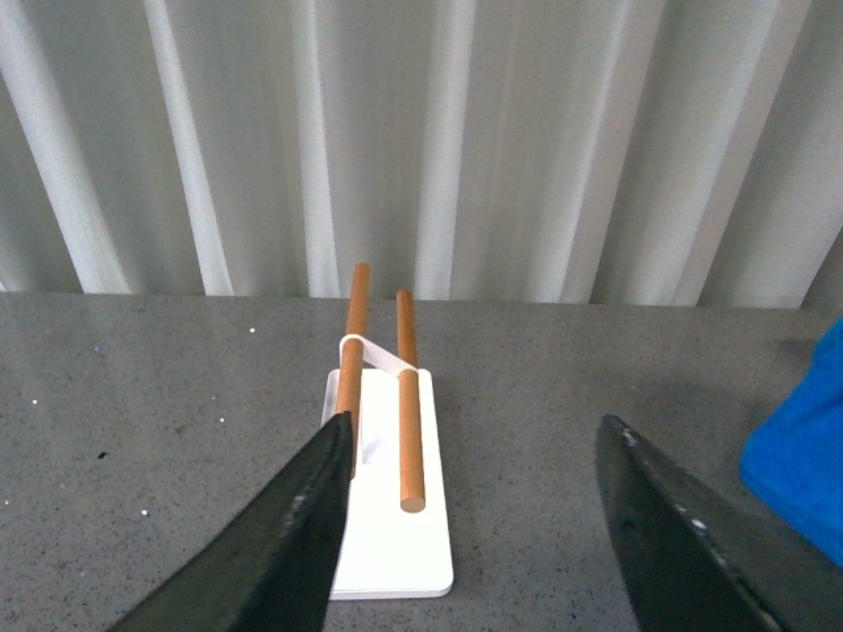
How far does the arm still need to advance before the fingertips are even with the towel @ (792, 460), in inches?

8.0 in

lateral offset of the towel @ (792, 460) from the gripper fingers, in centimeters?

26.4 cm to the right

